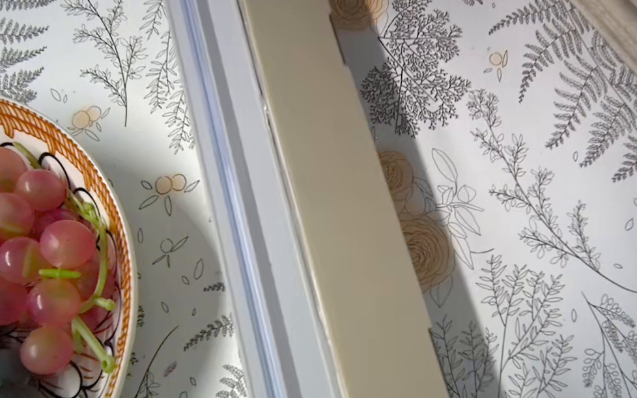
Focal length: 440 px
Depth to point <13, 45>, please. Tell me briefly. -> Close to 28.8 cm.
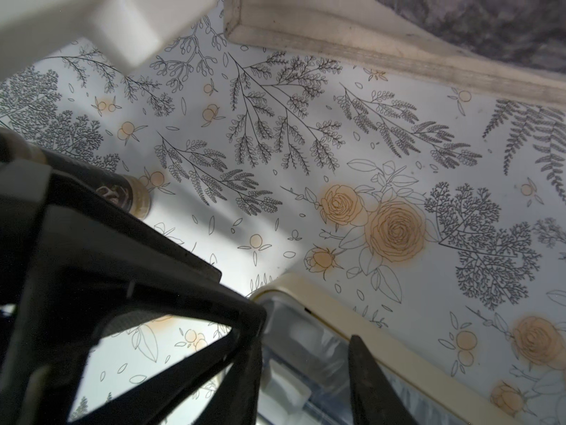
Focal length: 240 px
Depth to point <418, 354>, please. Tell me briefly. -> Close to 14.8 cm.
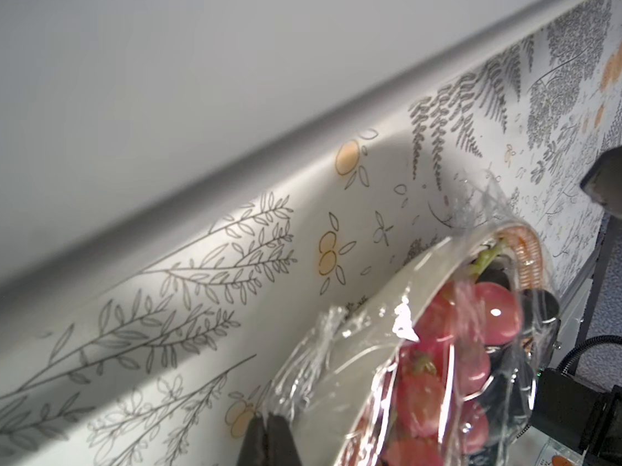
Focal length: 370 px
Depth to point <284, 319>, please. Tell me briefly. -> Close to 13.2 cm.
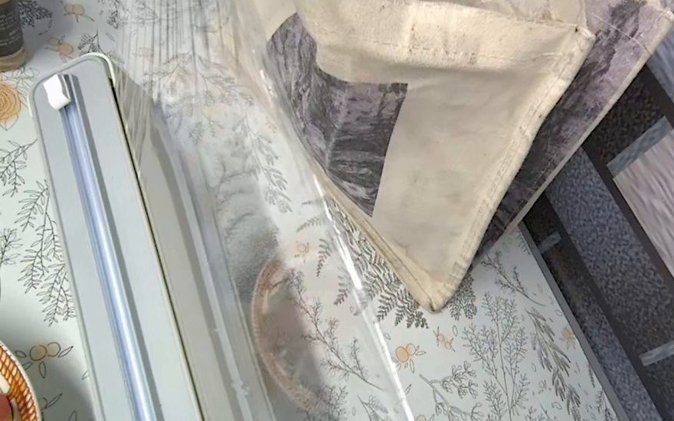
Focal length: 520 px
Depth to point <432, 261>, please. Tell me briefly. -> Close to 47.0 cm.
